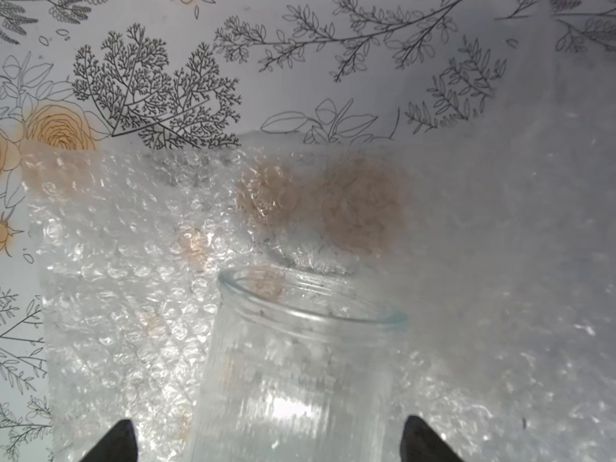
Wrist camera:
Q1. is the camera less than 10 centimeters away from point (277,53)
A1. No

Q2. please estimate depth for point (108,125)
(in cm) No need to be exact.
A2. 15 centimeters

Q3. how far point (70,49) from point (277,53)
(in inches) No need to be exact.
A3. 4 inches

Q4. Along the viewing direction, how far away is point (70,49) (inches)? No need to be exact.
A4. 6 inches

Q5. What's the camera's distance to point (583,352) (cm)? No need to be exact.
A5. 16 centimeters

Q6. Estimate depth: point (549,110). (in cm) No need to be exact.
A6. 15 centimeters

